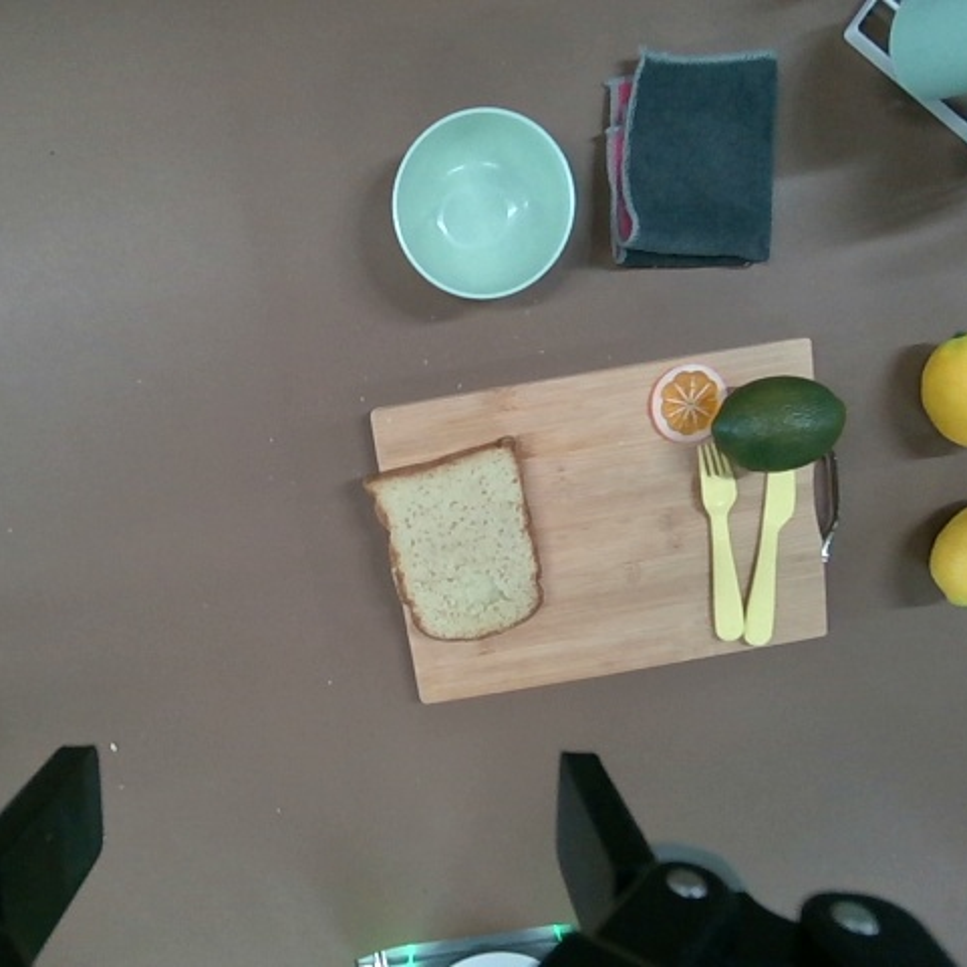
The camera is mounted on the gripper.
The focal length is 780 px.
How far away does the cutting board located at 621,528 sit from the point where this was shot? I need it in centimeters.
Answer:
59.6 cm
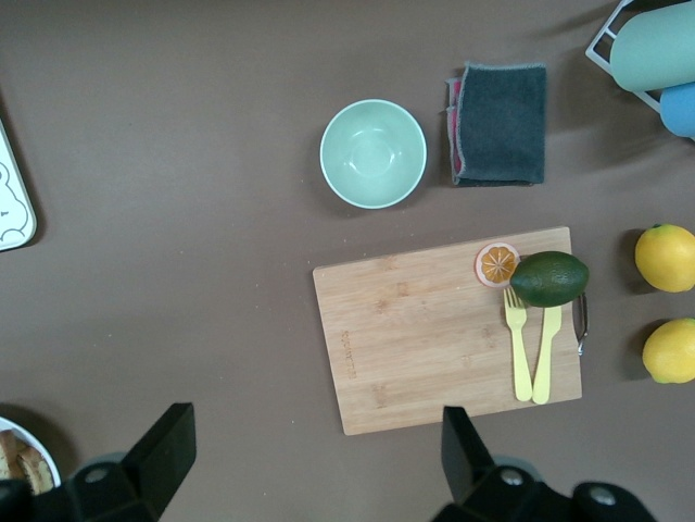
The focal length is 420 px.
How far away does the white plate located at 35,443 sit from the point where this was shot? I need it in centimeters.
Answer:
56.7 cm
